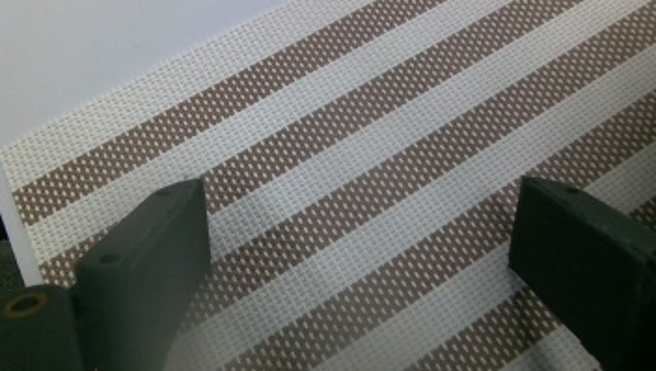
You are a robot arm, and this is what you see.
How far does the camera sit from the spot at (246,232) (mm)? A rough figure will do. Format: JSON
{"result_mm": 106}
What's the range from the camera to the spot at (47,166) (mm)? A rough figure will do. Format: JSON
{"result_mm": 111}
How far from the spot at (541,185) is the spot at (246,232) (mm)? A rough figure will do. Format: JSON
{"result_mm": 69}
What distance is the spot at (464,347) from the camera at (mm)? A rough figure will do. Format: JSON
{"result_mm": 98}
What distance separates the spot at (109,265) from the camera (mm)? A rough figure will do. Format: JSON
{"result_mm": 60}
